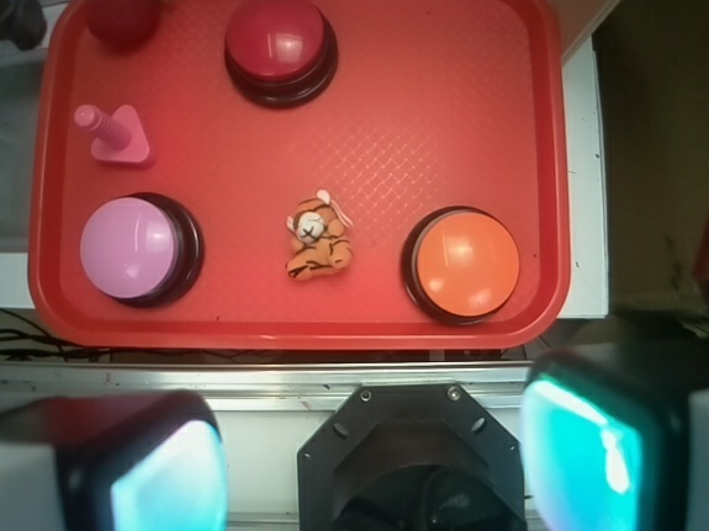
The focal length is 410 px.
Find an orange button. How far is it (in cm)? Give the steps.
Position in the image: (466, 261)
Edge pixels: (466, 211), (466, 316)
Apparent size = 316 − 211 = 105 px
Physical size ≈ 7.2 cm
Distance = focal length × physical size / apparent size = 410 × 7.2 / 105 = 28.1 cm
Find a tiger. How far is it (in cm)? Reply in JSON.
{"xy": [319, 235], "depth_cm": 28.3}
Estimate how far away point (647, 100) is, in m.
0.32
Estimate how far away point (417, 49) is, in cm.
32.1
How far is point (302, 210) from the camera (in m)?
0.28
